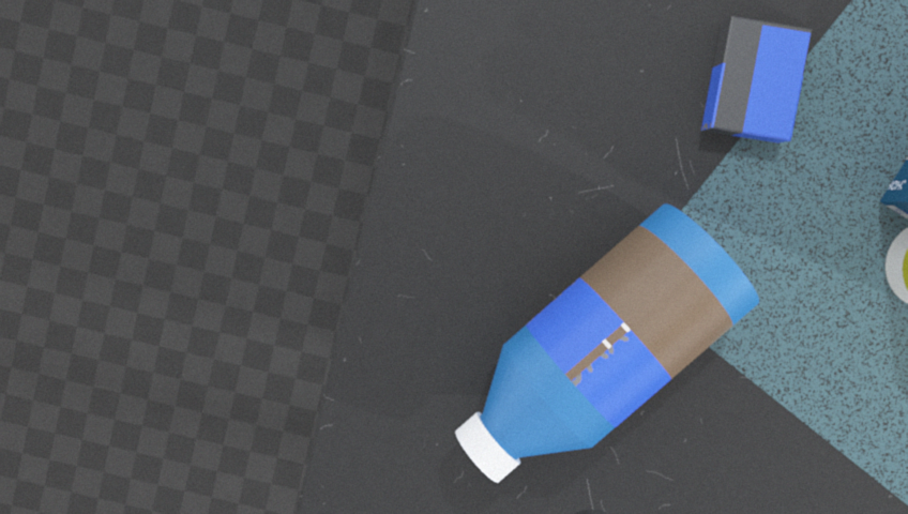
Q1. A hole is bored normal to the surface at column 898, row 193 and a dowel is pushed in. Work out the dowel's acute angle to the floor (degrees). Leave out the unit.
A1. 0

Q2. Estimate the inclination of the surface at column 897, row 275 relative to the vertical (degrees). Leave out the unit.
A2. 0

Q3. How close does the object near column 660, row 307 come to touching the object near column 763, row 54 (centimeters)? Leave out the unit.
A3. 4.3

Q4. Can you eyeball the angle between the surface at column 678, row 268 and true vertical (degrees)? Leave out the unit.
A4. 67

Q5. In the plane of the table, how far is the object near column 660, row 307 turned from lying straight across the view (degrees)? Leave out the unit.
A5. 42

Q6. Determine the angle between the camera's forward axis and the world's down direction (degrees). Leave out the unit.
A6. 5

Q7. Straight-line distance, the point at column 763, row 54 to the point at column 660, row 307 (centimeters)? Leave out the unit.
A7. 13.2

